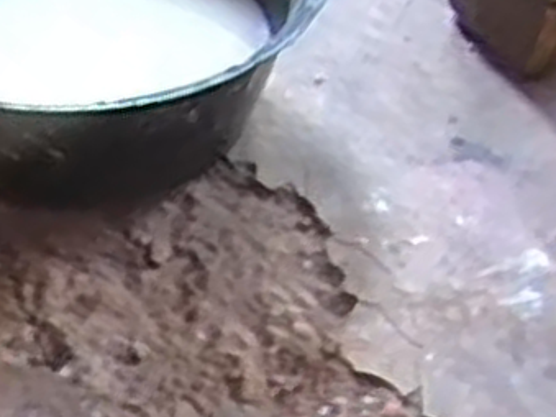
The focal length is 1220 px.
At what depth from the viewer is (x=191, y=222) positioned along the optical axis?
3.399 ft

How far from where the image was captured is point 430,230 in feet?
3.439

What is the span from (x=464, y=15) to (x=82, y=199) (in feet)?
1.501

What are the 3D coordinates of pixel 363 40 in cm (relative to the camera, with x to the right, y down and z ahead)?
(8.6, -16.9, 123.9)

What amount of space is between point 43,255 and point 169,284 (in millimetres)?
105

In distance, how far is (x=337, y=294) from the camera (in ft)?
3.258

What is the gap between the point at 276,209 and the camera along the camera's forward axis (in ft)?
3.441

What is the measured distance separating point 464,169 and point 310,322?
0.761 feet

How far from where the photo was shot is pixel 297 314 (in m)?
0.975

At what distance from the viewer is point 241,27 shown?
1.231m

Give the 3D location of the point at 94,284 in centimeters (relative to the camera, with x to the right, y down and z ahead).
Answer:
(-14.8, 6.2, 98.7)

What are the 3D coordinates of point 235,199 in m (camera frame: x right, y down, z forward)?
(-0.037, -0.008, 1.050)

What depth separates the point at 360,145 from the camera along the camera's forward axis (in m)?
1.106

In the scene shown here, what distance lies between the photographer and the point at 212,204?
3.436 feet

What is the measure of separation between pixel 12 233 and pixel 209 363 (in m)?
0.195

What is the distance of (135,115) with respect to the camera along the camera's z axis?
90.8 cm

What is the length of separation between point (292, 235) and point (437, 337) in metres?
0.155
